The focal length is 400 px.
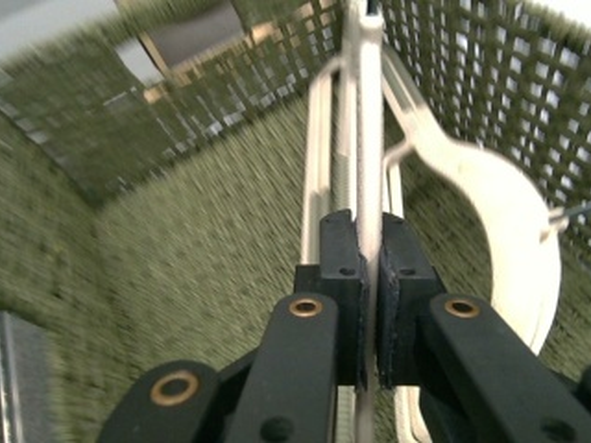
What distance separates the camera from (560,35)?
15.6cm

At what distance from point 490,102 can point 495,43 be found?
0.04m

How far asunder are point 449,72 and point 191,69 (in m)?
0.17

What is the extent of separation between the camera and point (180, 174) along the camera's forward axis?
322 millimetres

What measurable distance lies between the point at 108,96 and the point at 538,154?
26.6 cm

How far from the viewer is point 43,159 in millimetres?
273

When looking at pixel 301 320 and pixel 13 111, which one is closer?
pixel 301 320

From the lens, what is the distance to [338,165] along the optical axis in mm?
288

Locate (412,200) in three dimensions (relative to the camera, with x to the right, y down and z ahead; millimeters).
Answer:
(77, -14, 260)

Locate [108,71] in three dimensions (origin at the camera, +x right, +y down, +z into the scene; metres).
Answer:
(-0.120, -0.097, 0.263)

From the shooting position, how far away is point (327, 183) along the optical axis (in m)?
0.28

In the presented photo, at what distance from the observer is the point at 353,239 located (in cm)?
9.4

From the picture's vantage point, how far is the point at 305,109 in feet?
1.08

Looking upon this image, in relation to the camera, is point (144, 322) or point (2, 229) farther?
point (144, 322)

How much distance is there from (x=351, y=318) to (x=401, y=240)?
23 millimetres

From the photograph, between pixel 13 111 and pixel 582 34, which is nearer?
pixel 582 34

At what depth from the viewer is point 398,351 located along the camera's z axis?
80mm
